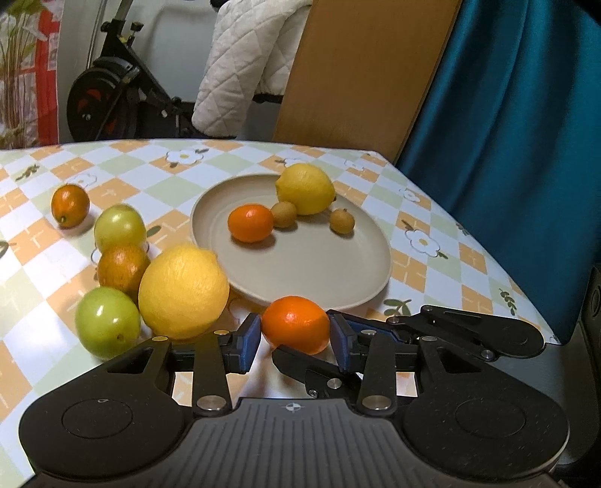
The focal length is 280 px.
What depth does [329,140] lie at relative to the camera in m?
0.638

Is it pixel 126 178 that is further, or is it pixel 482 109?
pixel 482 109

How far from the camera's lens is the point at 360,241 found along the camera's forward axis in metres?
0.304

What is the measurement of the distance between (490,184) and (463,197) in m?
0.081

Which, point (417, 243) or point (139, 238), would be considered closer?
point (139, 238)

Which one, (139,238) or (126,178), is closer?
(139,238)

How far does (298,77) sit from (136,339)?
61.0 centimetres

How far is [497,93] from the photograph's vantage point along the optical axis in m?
0.400

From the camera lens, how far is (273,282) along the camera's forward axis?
0.233 meters

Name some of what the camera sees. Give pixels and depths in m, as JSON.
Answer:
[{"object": "worktop", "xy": [413, 263], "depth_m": 0.313}, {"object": "plate", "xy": [361, 289], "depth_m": 0.243}]

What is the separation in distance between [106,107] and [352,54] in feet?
3.260

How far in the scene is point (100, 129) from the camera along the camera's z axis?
91.8 cm

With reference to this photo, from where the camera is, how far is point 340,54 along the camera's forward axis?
496 millimetres

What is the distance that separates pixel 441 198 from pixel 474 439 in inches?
26.18

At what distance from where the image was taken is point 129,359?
77 millimetres

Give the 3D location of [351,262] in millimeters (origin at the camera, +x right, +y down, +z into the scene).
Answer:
(57, 9, 277)

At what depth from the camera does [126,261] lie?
165 mm

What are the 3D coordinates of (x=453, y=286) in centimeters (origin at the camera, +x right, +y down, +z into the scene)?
(19.5, 4.0, 30.2)
